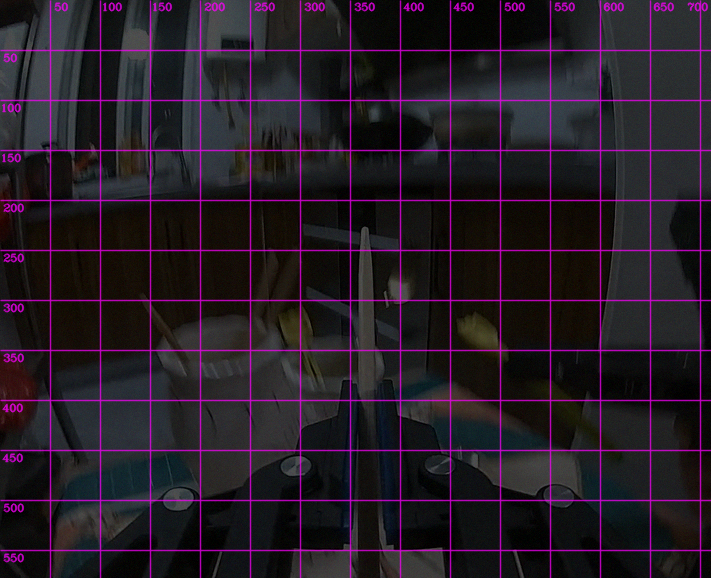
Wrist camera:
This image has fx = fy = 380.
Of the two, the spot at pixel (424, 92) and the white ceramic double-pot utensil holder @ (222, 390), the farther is the spot at pixel (424, 92).
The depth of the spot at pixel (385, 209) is 90.1cm.
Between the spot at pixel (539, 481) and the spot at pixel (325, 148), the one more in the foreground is the spot at pixel (539, 481).
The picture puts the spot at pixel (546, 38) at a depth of 84.4cm.
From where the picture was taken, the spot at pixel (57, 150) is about 116.8cm away.
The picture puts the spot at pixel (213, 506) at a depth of 6.8cm.
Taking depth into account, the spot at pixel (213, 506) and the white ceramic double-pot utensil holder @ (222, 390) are 14.5cm apart.
